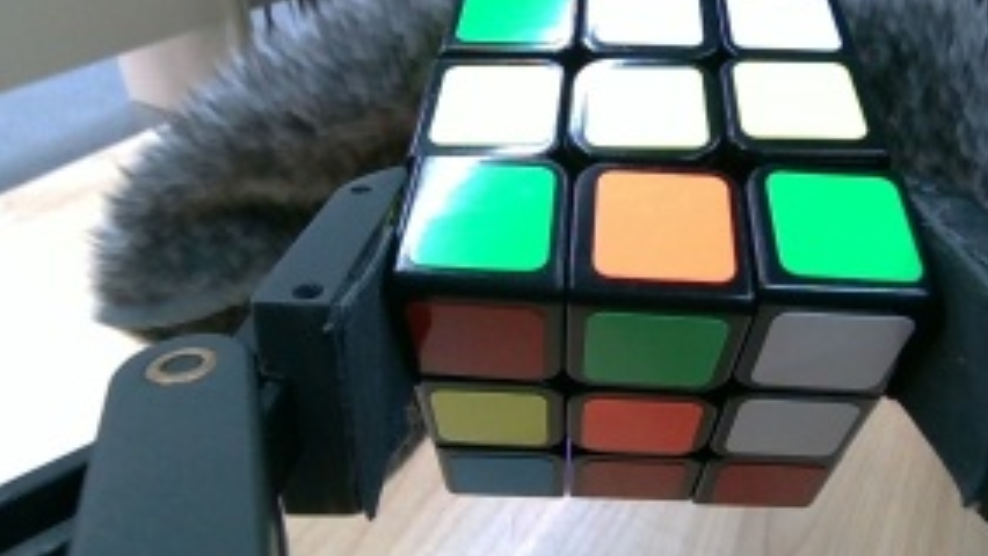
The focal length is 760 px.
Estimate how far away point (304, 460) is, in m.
0.076
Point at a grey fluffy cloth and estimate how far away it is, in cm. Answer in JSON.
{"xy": [300, 119], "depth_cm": 15.0}
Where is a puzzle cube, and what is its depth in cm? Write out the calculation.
Position in the image: (662, 283)
Edges: (400, 230), (918, 254)
Span in pixels = √((918 - 400)² + (254 - 230)²) = 519 px
Actual span ≈ 5.6 cm
Distance = focal length × actual span / span in pixels = 760 × 5.6 / 519 = 8.2 cm
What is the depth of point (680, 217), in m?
0.084
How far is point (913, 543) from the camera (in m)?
0.245
